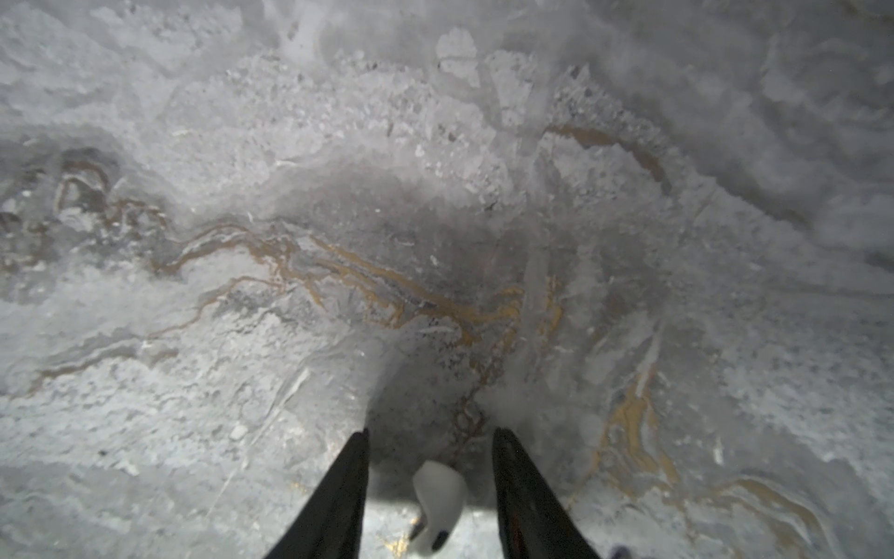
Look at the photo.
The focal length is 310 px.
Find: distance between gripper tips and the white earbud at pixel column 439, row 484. 0.01m
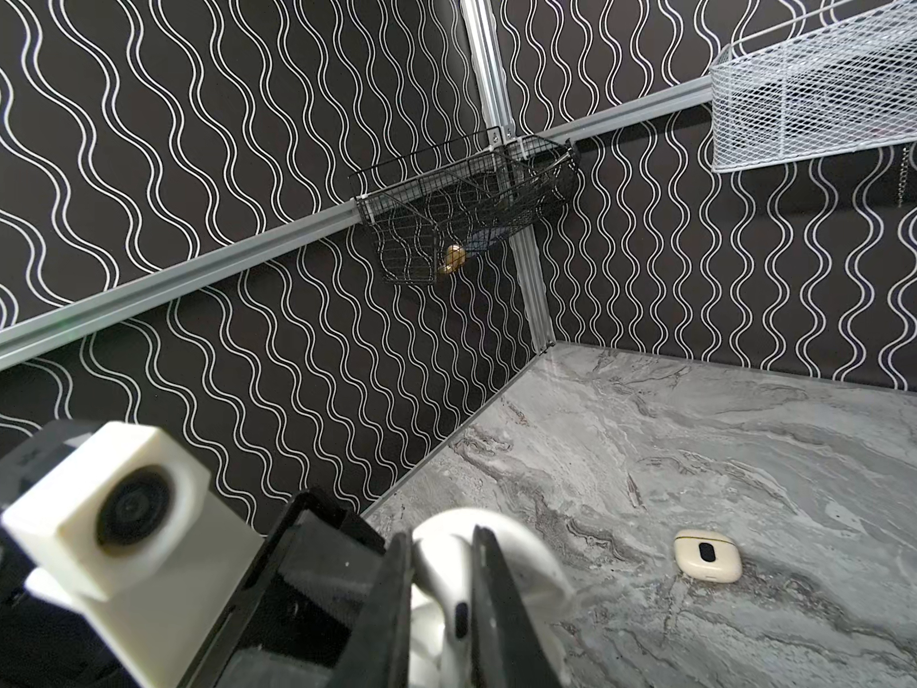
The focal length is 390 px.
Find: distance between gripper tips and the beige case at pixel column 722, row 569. 0.40m
